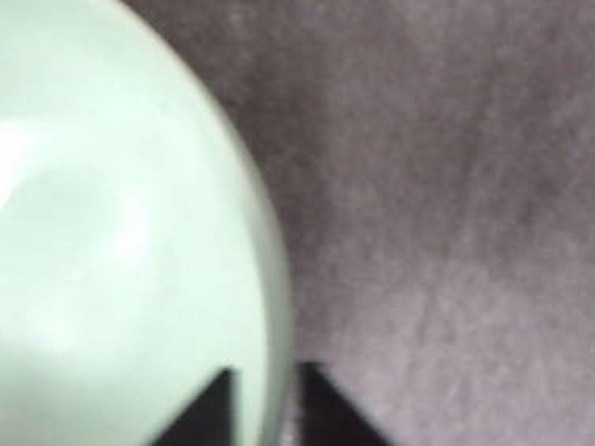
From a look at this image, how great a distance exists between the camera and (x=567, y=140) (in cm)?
14.7

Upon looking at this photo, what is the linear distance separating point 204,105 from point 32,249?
0.087 m

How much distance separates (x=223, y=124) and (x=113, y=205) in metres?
0.068

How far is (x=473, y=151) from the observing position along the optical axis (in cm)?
15.1

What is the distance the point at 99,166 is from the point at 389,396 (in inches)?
3.36

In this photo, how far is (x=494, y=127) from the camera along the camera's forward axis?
15.0 cm

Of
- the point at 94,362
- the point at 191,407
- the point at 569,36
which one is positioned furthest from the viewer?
the point at 94,362

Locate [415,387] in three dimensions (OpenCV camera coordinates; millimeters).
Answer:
(26, 37, 159)

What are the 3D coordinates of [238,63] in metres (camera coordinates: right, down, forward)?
(-0.013, -0.037, 0.162)

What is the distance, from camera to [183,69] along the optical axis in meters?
0.108

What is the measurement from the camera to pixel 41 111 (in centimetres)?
16.1

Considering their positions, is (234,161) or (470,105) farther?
(470,105)

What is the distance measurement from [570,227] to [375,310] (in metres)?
0.044

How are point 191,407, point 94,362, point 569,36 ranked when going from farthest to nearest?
point 94,362
point 569,36
point 191,407

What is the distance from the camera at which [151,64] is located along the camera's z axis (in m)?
0.112

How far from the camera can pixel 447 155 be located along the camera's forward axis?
15.3 centimetres

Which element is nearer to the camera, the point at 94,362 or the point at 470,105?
the point at 470,105

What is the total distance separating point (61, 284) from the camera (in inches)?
6.82

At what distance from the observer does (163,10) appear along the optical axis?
0.165 m

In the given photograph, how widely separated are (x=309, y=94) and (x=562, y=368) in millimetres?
79

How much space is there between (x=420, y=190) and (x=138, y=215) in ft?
0.213

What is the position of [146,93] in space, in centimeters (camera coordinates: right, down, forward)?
(-3.1, -2.7, 14.4)

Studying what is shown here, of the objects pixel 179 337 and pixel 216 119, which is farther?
pixel 179 337
